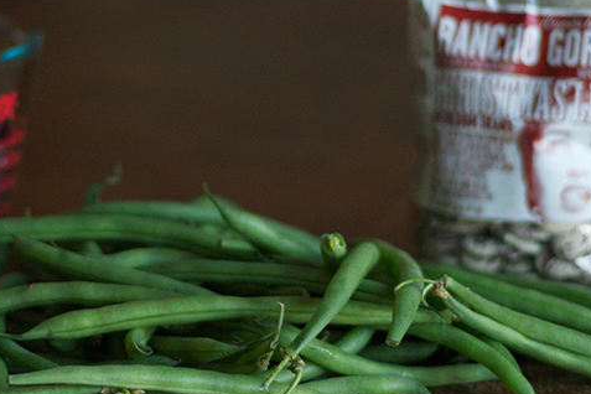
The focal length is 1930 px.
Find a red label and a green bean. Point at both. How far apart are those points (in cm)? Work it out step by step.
Red label: pixel (537, 43), depth ≈ 68.1 cm
Green bean: pixel (202, 314), depth ≈ 62.0 cm
Gap across the image ≈ 14.9 cm
Depth gap = 68.1 - 62.0 = 6.1 cm
Total distance = √(gap across the image² + depth gap²) = √(14.9² + 6.1²) = 16.1 cm
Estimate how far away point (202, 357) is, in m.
0.616
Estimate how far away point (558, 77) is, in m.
0.680
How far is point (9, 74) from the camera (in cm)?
72.2
